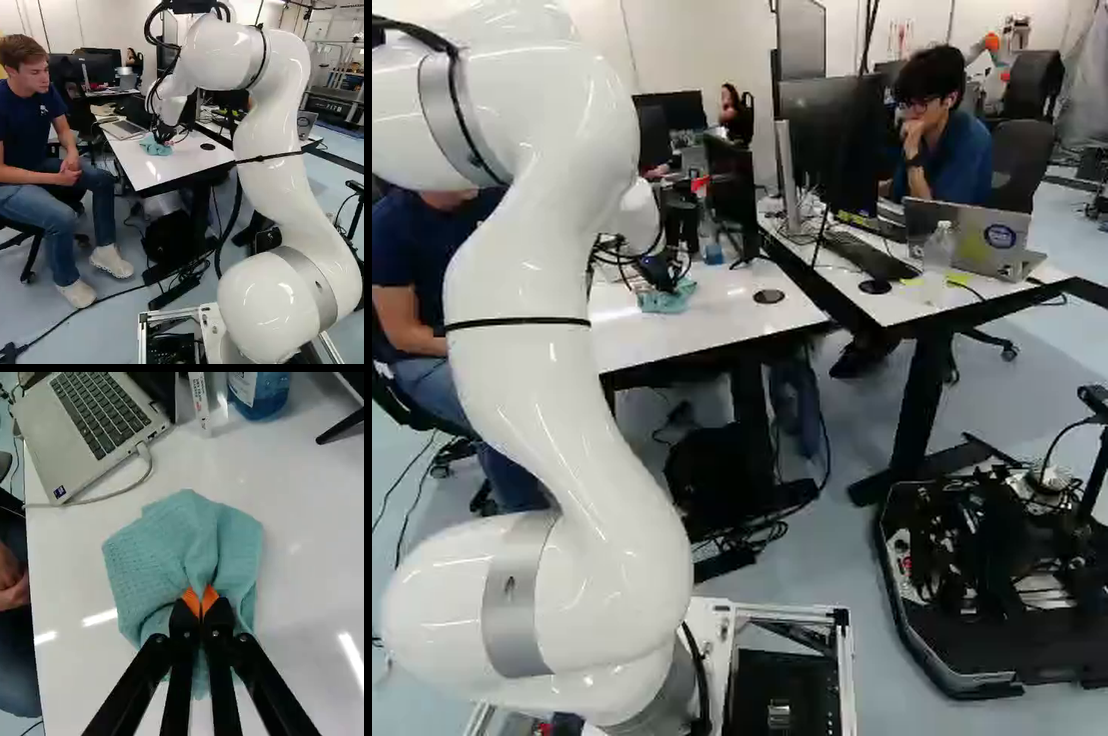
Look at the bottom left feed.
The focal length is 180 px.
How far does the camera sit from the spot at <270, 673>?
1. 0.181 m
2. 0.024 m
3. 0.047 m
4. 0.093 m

4. 0.093 m

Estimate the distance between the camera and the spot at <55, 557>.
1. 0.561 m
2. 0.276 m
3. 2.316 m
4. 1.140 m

2. 0.276 m

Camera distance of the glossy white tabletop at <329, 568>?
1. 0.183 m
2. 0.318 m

1. 0.183 m

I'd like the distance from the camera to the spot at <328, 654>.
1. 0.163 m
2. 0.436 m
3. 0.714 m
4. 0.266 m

1. 0.163 m

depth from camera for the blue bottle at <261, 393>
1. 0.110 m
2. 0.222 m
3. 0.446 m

2. 0.222 m

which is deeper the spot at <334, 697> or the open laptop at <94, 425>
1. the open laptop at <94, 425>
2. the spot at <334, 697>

1. the open laptop at <94, 425>

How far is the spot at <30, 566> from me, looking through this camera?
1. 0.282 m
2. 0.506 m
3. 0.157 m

1. 0.282 m

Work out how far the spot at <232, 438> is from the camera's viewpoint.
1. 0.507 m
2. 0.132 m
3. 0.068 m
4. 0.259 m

4. 0.259 m

